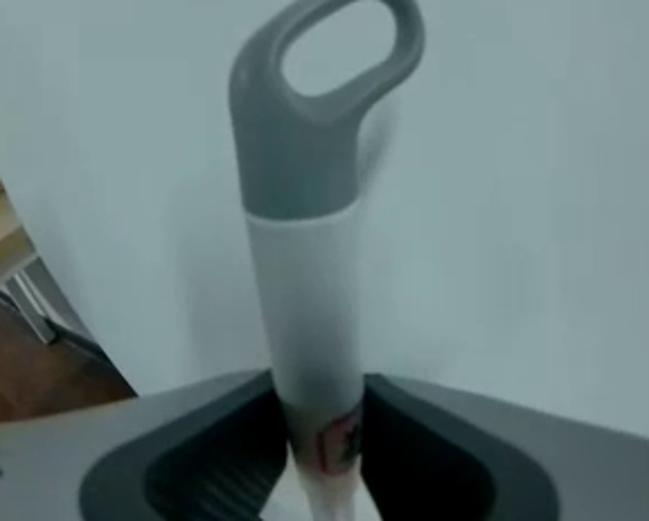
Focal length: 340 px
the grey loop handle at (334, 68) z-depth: 7.9 cm
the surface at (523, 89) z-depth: 6.7 cm
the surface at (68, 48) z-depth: 10.5 cm
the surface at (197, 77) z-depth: 9.5 cm
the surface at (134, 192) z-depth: 14.0 cm
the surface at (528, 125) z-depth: 7.2 cm
